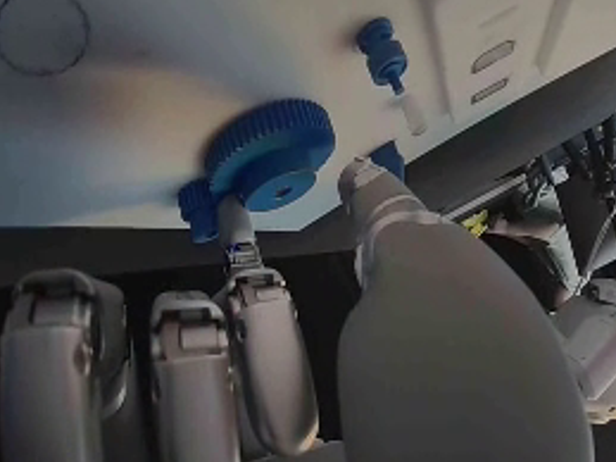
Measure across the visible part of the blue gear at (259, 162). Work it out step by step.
True span ≈ 5.6 cm
Opposite edges: (210, 187), (332, 126)
Apparent span = sqrt((332 - 210)^2 + (187 - 126)^2) = 136 px
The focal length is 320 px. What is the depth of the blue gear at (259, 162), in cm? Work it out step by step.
Distance = focal length * true span / apparent span = 320 * 5.6 / 136 = 13.2 cm
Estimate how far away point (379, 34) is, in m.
0.098
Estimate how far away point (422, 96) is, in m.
0.160
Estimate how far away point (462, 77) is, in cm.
13.8
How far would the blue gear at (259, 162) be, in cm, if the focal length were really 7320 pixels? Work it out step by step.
Distance = focal length * true span / apparent span = 7320 * 5.6 / 136 = 301.4 cm
